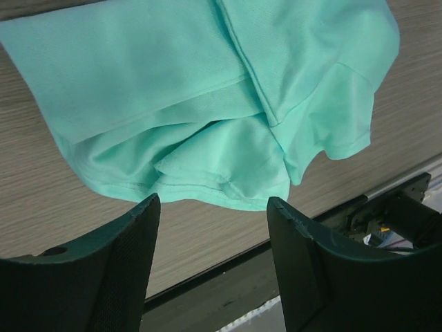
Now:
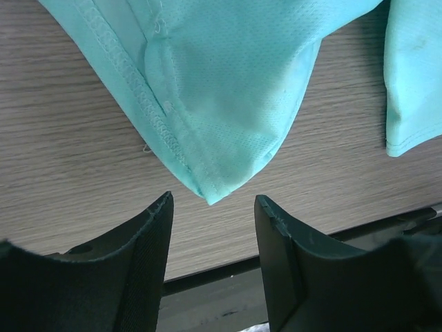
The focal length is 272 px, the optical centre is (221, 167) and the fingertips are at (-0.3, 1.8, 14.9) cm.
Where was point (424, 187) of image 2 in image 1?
[349, 182]
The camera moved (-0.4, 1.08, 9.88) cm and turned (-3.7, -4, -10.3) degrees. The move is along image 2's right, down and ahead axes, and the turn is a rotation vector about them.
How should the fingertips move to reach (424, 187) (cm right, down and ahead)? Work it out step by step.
In image 1: (349, 182)
Lens distortion: small
Without the rotation = (349, 182) rotated by (3.7, 4, 10.3) degrees = (369, 190)
Shift in x = 369 - 424 = -55 px
Pixels from centre = 369 - 221 = 148 px
Depth = (focal length * move right - pixels from centre * move ahead) / shift = (272 * (-0.4) - 148 * 9.88) / (-55) = (-108.8 - 1462.24) / (-55) = -1571.04 / (-55) = 28.6 cm
Right of the camera ≈ 21.7 cm
Down from the camera ≈ 2.2 cm
Offset = (right, down, depth) - fingertips = (21.7, 2.2, 28.6) - (-0.3, 1.8, 14.9) = (22.0, 0.4, 13.7) cm
Between the fingers? no
